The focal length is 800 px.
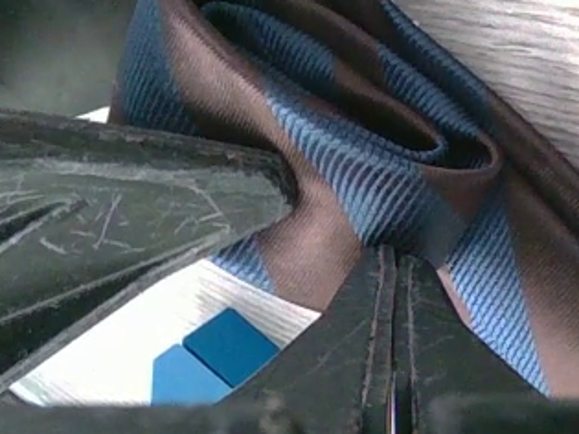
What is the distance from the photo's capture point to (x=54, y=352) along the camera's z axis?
151 millimetres

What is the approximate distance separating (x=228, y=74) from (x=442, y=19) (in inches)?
1.70

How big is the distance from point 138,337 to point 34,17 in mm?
173

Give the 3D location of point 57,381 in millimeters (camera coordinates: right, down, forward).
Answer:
(-111, 80, 414)

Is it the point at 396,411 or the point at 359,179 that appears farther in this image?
the point at 359,179

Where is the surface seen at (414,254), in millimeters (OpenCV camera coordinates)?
(22, 7, 139)

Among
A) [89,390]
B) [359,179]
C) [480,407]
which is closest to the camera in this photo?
[480,407]

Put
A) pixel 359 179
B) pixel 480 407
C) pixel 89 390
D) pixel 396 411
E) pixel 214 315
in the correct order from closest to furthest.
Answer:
pixel 480 407
pixel 396 411
pixel 359 179
pixel 214 315
pixel 89 390

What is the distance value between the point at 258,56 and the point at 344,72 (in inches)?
0.61

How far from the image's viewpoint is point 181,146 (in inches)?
5.30

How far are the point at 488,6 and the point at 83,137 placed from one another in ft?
0.237

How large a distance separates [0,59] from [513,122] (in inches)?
4.27

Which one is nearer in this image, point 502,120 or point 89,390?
point 502,120

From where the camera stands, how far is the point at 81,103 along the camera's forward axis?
188mm

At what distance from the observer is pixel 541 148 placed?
14.0cm

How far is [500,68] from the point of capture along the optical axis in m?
0.142

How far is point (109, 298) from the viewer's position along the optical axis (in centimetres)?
14.9

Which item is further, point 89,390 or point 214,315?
point 89,390

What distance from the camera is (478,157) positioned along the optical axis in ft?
0.461

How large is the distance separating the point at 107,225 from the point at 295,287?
3.5 cm

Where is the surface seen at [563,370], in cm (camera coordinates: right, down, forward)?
(5.0, 2.8, 14.1)

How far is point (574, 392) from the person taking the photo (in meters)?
0.142

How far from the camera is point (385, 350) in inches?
3.82
